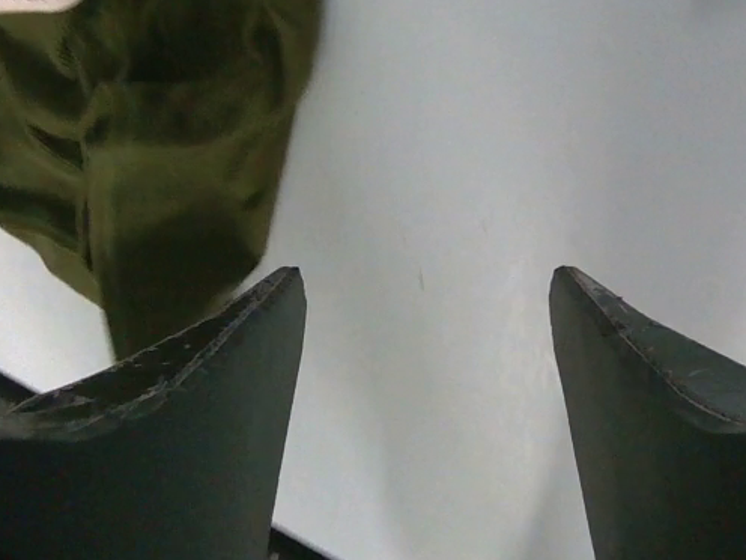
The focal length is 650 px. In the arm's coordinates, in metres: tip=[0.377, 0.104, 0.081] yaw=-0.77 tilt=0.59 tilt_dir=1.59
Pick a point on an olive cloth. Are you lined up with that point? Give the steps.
Olive cloth: pixel (75, 119)
Spot straight below the gripper: (519, 169)
Offset right in the image ≈ -0.173 m
Offset up in the image ≈ -0.003 m
Image right, in the arm's axes = (cos(yaw), sin(yaw)) = (cos(-0.77), sin(-0.77)) = (0.718, -0.696)
Image up, in the arm's axes = (-sin(yaw), cos(yaw)) = (0.696, 0.718)
Move = offset right × image right + offset up × image up = -0.173 × (0.718, -0.696) + (-0.003) × (0.696, 0.718) = (-0.126, 0.118) m
Goal = tip + move = (0.377, 0.104) + (-0.126, 0.118) = (0.251, 0.222) m
Length of the move = √((-0.126)² + 0.118²) = 0.173 m
Lined up (within 0.02 m)? 0.173 ≥ 0.02, so no
